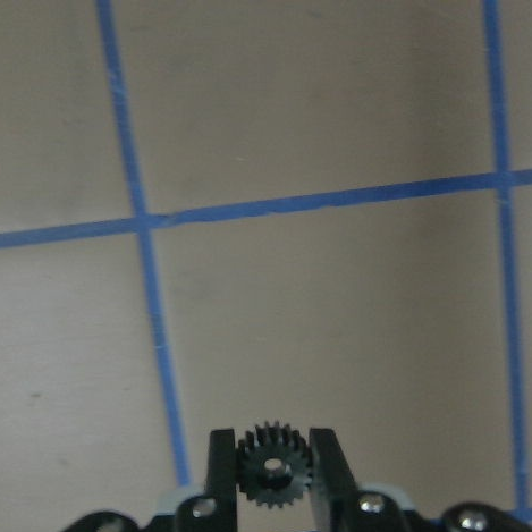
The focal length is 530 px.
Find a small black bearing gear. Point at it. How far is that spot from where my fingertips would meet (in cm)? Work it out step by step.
Where the fingertips would meet: pixel (271, 462), depth ≈ 16.0 cm
Small black bearing gear: pixel (273, 454), depth ≈ 13.7 cm
Ahead = object depth - fingertip depth = 13.7 - 16.0 = -2.3 cm
Right of the fingertips ≈ -0.1 cm
Down from the fingertips ≈ -1.0 cm
Distance = √(ahead² + right² + down²) = √((-2.3)² + (-0.1)² + (-1.0)²) = 2.5 cm
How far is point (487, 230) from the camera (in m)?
0.339
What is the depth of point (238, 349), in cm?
35.8
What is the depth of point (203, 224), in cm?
34.6
